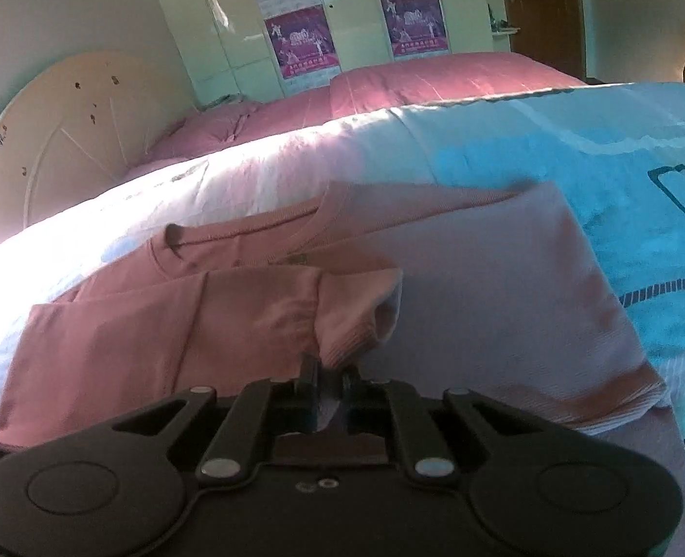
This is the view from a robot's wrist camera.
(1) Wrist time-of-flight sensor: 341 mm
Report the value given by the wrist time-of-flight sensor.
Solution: The wrist time-of-flight sensor reads 341 mm.
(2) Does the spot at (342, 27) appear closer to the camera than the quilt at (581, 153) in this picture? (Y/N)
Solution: N.
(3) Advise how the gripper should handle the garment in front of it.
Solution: Pinch the fabric gently, without yanking.
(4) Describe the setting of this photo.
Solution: It is an indoor room that looks like a bedroom, with posters on the far wall.
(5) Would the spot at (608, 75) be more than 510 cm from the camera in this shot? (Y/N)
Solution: N.
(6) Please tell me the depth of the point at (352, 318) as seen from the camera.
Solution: About 15.3 cm.
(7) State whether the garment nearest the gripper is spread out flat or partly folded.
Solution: Partly folded
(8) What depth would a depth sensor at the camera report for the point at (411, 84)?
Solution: About 122.9 cm.
